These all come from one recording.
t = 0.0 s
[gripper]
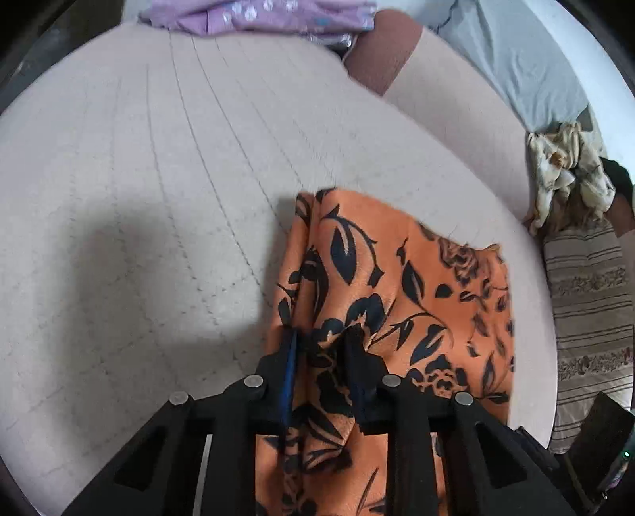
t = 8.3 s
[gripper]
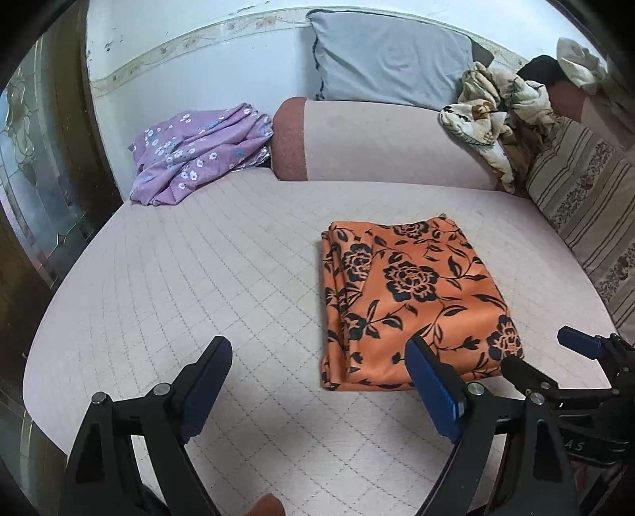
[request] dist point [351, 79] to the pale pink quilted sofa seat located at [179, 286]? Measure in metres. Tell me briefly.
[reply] It's about 0.711 m.
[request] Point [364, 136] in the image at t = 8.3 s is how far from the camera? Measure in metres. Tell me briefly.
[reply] I'd estimate 0.554 m.
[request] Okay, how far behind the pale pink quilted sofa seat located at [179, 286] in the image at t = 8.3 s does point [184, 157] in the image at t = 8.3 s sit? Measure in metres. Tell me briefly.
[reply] Point [184, 157] in the image at t = 8.3 s is farther by 0.189 m.
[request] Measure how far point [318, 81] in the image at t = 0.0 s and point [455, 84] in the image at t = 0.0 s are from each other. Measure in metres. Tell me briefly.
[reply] Roughly 0.305 m in a straight line.
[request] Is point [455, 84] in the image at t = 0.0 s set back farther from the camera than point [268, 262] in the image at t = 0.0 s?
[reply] yes
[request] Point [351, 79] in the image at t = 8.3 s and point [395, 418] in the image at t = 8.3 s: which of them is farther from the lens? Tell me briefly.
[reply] Point [351, 79] in the image at t = 8.3 s is farther.
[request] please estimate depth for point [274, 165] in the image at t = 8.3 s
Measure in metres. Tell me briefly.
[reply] It's roughly 0.628 m from the lens.
